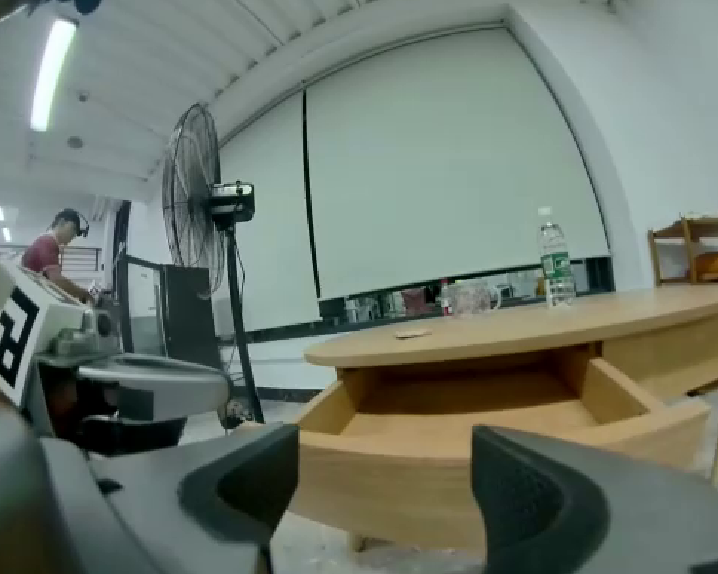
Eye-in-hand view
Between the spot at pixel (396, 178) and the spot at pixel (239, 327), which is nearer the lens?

The spot at pixel (239, 327)

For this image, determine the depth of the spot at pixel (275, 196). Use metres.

Approx. 1.7 metres

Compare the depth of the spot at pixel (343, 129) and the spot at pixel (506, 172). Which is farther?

The spot at pixel (343, 129)

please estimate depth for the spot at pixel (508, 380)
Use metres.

Approx. 0.3 metres

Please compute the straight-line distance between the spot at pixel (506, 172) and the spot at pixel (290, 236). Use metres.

Approx. 1.5 metres

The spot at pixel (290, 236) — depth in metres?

Approx. 1.6 metres

